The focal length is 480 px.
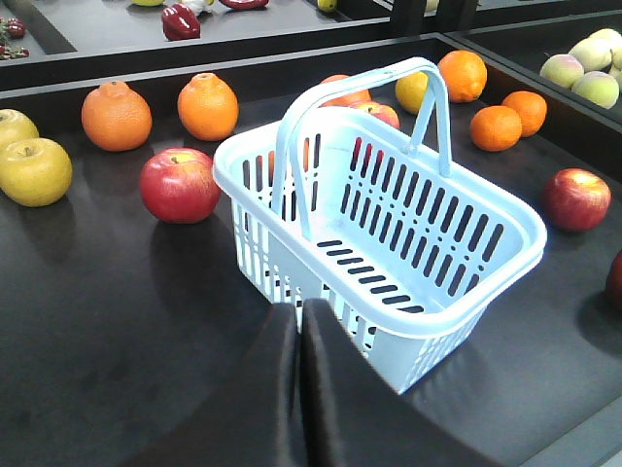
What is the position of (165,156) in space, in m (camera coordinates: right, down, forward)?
(-0.157, -0.073, 0.566)

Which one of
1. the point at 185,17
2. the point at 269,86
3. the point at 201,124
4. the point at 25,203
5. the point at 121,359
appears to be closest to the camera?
the point at 121,359

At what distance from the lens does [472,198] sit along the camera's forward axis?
17.63 inches

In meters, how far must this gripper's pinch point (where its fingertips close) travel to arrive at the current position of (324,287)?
0.284

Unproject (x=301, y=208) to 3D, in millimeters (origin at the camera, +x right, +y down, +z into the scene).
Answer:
(2, -7, 362)

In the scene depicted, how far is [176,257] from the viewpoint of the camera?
1.809ft

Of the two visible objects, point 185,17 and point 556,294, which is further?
point 185,17

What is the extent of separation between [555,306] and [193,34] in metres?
0.833

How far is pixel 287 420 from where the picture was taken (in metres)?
0.070

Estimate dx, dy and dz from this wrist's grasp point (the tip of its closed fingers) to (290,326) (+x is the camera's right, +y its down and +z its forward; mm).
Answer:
(-2, -8, -21)

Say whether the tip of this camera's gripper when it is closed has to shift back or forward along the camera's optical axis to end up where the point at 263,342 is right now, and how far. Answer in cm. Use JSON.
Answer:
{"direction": "back", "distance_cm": 2.8}

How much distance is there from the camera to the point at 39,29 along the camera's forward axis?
1.026 meters

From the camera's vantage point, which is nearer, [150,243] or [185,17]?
[150,243]

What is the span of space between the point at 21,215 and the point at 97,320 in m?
0.206

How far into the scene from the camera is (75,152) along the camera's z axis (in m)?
0.701

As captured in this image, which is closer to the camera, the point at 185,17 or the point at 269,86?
the point at 269,86

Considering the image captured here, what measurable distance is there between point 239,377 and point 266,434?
0.060 feet

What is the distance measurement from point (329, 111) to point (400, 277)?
20.3 centimetres

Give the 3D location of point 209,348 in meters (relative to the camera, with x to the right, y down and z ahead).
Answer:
(-0.086, 0.125, 0.462)

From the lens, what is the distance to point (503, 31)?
105.6cm

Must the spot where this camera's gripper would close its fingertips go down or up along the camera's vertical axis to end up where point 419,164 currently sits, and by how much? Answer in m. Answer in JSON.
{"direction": "up", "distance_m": 0.084}

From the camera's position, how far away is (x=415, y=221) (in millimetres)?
521

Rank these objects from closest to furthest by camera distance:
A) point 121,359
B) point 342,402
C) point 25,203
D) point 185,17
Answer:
point 342,402 → point 121,359 → point 25,203 → point 185,17

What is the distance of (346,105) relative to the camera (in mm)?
739

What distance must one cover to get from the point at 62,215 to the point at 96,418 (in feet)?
0.931

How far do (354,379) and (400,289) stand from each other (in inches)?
18.55

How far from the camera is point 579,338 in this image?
50.3 cm
